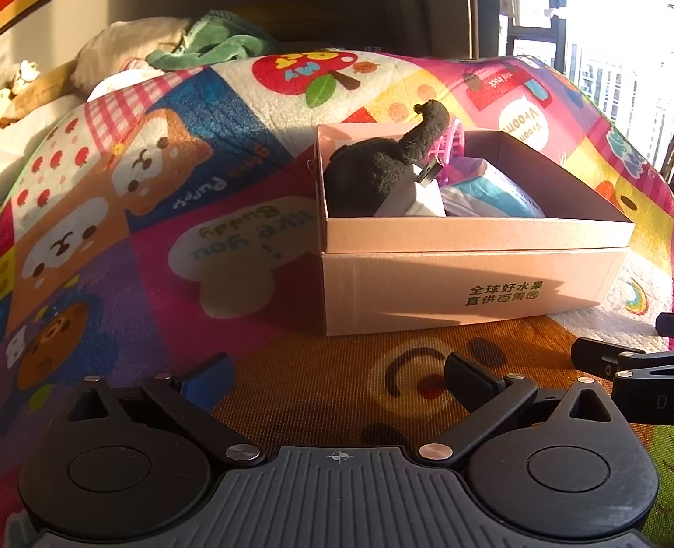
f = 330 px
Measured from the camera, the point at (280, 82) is 33 cm away.
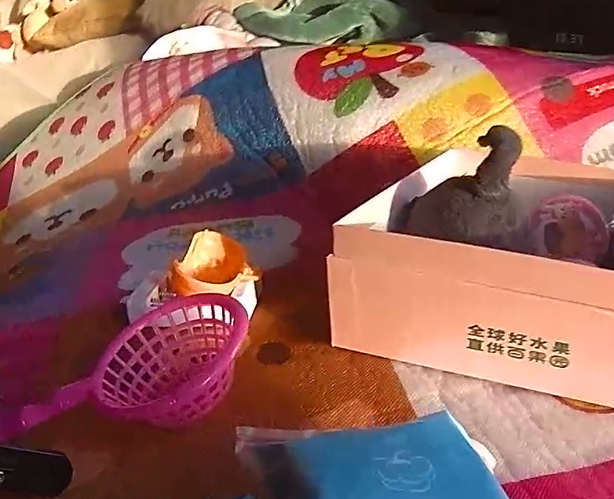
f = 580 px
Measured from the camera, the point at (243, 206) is 56 cm away.
